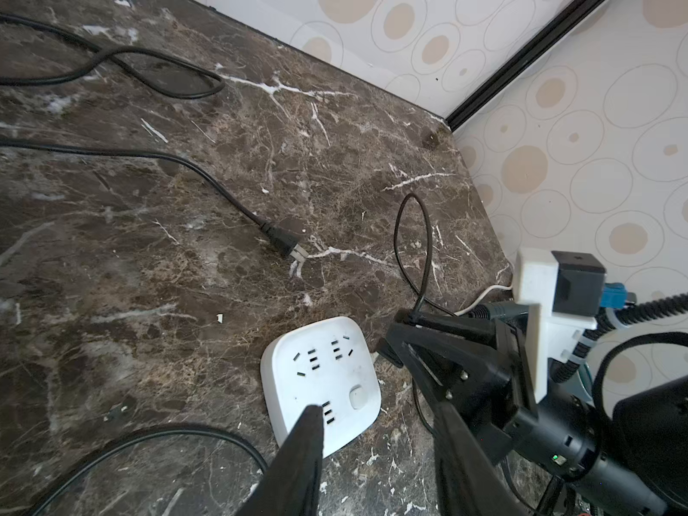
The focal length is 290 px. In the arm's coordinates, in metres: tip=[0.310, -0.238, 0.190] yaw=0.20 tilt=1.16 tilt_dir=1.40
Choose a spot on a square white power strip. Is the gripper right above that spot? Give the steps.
Square white power strip: pixel (316, 362)
Spot straight below the gripper: (225, 437)
Error right in the image ≈ 0.053 m
Error up in the image ≈ 0.052 m
Image right, in the arm's axes = (cos(yaw), sin(yaw)) = (cos(0.20), sin(0.20)) = (0.980, 0.199)
Image up, in the arm's axes = (-sin(yaw), cos(yaw)) = (-0.199, 0.980)
Move = error right · image right + error up · image up = 0.053 · (0.980, 0.199) + 0.052 · (-0.199, 0.980) = (0.042, 0.062) m
Target = tip + move = (0.310, -0.238) + (0.042, 0.062) = (0.352, -0.176) m
Distance to move = √(0.042² + 0.062²) = 0.075 m
Lined up (within 0.02 m)? 0.075 ≥ 0.02, so no
